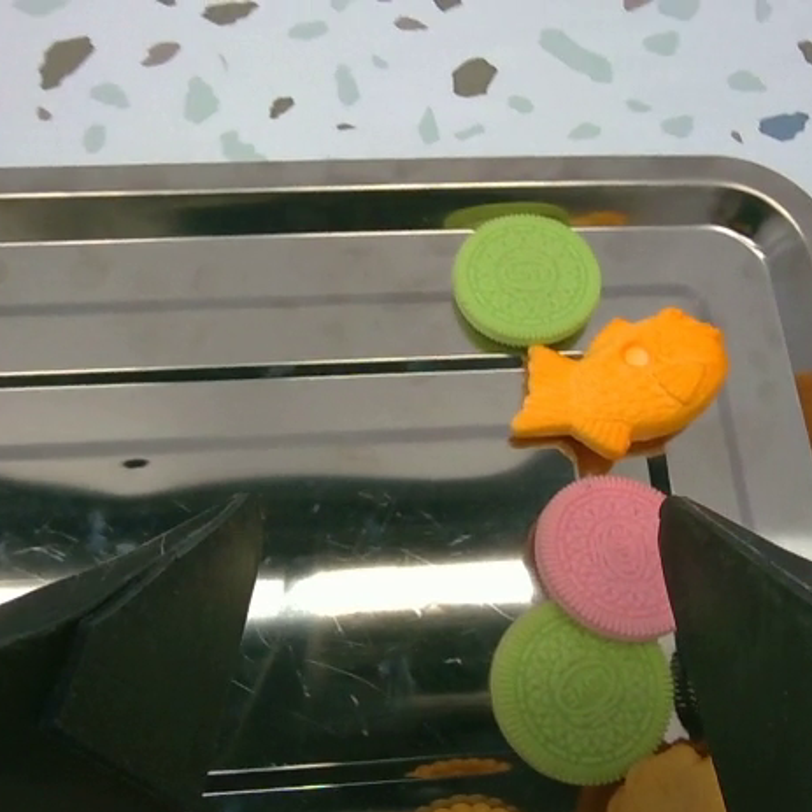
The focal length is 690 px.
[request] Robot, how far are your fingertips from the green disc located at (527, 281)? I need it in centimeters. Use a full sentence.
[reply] From the end effector fingertips to the green disc located at (527, 281) it is 8.4 centimeters.
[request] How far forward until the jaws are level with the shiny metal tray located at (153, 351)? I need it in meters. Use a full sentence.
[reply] Depth-wise, along the approach, the shiny metal tray located at (153, 351) lies in front of the fingers by 0.063 meters.
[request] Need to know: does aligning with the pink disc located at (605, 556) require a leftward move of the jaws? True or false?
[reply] False.
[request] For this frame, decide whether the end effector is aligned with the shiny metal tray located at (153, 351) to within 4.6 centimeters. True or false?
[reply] False.
